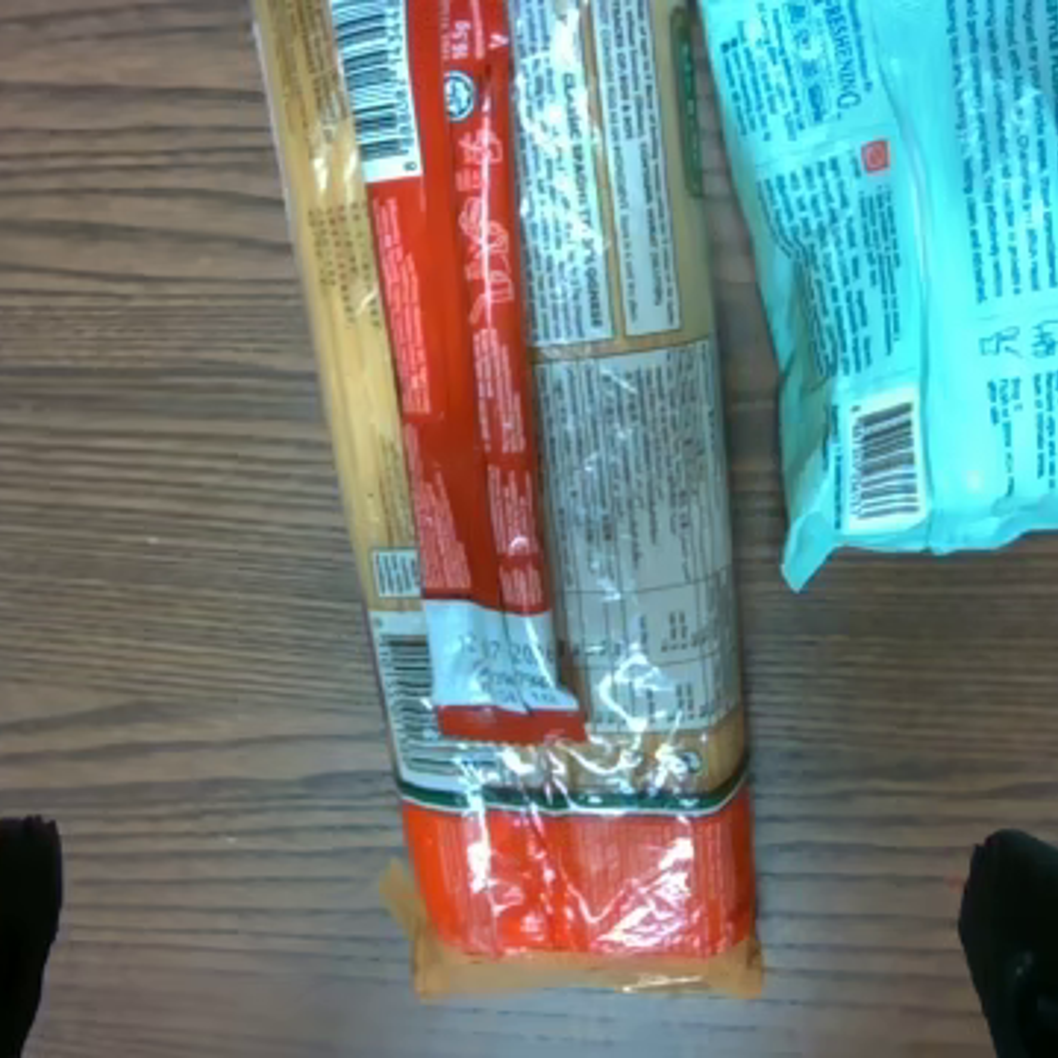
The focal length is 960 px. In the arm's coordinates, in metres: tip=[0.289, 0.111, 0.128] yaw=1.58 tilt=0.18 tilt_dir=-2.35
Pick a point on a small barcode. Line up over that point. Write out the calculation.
Small barcode: at (883, 442)
Spot straight below the gripper: (580, 552)
Error right in the picture ≈ 0.058 m
Error up in the picture ≈ 0.022 m
Picture right, in the arm's axes = (cos(yaw), sin(yaw)) = (cos(1.58), sin(1.58)) = (-0.009, 1.000)
Picture up, in the arm's axes = (-sin(yaw), cos(yaw)) = (-1.000, -0.009)
Move = error right × picture right + error up × picture up = 0.058 × (-0.009, 1.000) + 0.022 × (-1.000, -0.009) = (-0.023, 0.058) m
Target = tip + move = (0.289, 0.111) + (-0.023, 0.058) = (0.266, 0.169) m
Length of the move = √((-0.023)² + 0.058²) = 0.062 m
Lined up already (within 0.02 m)? 0.062 ≥ 0.02, so no
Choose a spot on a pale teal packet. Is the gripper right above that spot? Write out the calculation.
Pale teal packet: at (985, 392)
Spot straight below the gripper: (580, 552)
Error right in the picture ≈ 0.075 m
Error up in the picture ≈ 0.033 m
Picture right, in the arm's axes = (cos(yaw), sin(yaw)) = (cos(1.58), sin(1.58)) = (-0.009, 1.000)
Picture up, in the arm's axes = (-sin(yaw), cos(yaw)) = (-1.000, -0.009)
Move = error right × picture right + error up × picture up = 0.075 × (-0.009, 1.000) + 0.033 × (-1.000, -0.009) = (-0.034, 0.075) m
Target = tip + move = (0.289, 0.111) + (-0.034, 0.075) = (0.255, 0.186) m
Length of the move = √((-0.034)² + 0.075²) = 0.082 m
Lined up (within 0.02 m)? 0.082 ≥ 0.02, so no
